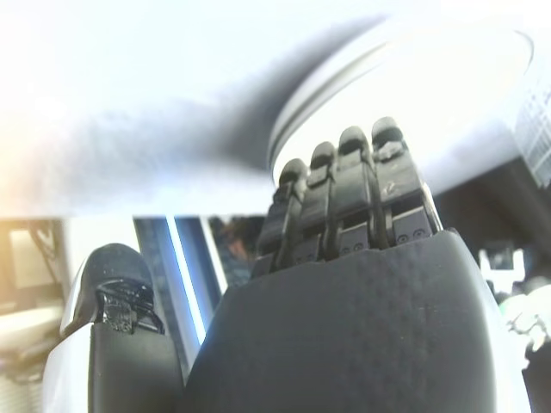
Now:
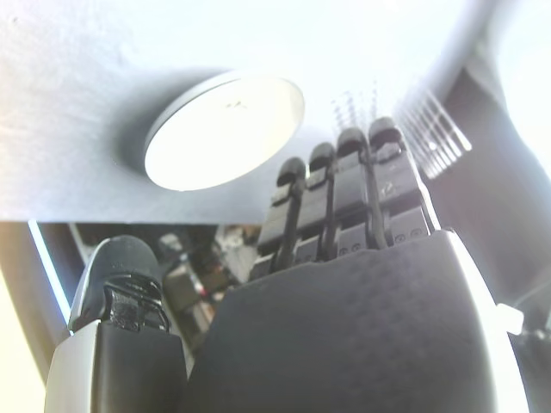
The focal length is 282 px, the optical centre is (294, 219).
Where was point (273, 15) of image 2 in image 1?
out of view
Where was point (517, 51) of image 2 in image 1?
out of view
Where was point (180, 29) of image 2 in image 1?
out of view
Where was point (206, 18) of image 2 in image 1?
out of view
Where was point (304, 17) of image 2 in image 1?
out of view
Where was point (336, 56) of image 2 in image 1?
out of view
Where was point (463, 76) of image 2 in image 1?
out of view
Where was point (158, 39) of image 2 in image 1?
out of view
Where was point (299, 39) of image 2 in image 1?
out of view
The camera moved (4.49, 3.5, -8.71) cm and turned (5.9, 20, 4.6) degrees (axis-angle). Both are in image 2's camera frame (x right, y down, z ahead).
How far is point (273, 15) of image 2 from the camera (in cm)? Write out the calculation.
In image 1: out of view, so can't triangulate
Estimated depth ≈ 23.5 cm
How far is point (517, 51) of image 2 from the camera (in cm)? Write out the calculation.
In image 1: out of view, so can't triangulate
Estimated depth ≈ 42.7 cm
